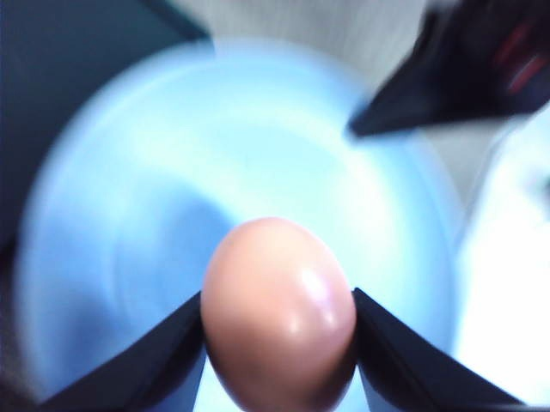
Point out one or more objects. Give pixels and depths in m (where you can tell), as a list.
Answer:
- egg (280, 312): 0.091 m
- plate (154, 215)

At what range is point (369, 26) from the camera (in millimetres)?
352

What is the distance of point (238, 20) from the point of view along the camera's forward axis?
301mm

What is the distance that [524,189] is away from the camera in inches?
13.83

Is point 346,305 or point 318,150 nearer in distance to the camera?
point 346,305

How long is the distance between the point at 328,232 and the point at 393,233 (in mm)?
47

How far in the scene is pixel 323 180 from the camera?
0.808ft

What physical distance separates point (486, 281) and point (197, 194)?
22.6 centimetres

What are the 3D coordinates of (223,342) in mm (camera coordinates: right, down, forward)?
(-15, 33, 93)

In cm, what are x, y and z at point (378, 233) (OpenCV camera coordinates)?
(5.9, 1.8, 25.0)

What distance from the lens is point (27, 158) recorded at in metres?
0.214

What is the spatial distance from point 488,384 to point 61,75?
0.266 meters

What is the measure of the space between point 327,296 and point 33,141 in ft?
0.664

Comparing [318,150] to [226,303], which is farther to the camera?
[318,150]

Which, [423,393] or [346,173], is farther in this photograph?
[346,173]

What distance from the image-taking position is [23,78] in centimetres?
23.1

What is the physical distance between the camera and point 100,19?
26.1 centimetres

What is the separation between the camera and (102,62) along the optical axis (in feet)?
0.819
